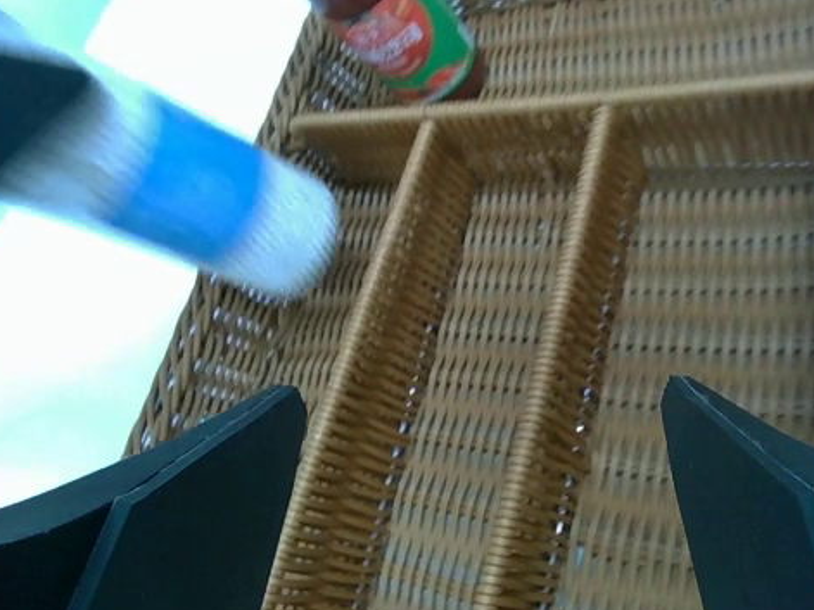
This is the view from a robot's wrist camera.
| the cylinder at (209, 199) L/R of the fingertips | Left |
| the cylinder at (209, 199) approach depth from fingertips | 11 cm |
